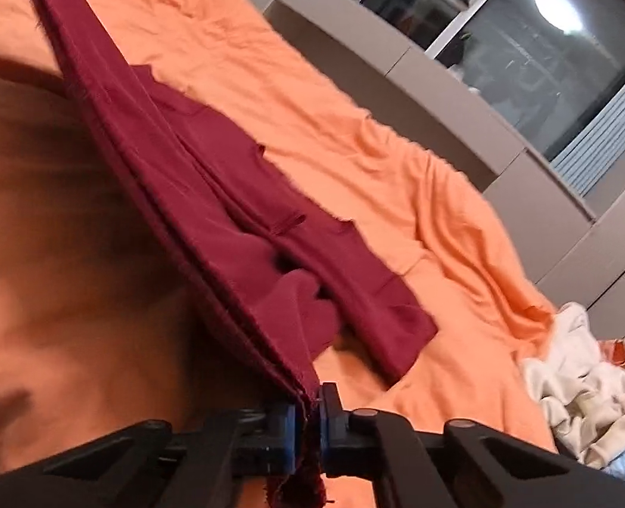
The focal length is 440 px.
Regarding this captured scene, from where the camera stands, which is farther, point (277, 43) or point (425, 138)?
point (425, 138)

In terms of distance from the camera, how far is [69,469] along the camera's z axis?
0.212 ft

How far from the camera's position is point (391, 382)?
1.274ft

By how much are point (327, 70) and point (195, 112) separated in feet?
5.649

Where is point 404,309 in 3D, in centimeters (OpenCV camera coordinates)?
(10.6, 6.4, 50.2)

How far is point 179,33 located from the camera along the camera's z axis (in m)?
1.000

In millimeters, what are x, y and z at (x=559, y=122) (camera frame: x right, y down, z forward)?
(1575, -867, 2431)

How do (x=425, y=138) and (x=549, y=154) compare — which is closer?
(x=425, y=138)

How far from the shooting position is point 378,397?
1.169 feet

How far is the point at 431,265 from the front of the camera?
2.632 ft

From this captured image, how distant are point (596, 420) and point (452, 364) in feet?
1.092

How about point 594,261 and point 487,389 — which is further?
point 594,261

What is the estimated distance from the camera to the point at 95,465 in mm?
70

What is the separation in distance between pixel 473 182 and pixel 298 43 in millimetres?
1130

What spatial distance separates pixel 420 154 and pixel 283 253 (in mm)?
794

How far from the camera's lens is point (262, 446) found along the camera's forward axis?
3.45 inches

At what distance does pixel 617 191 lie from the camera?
5.622 ft
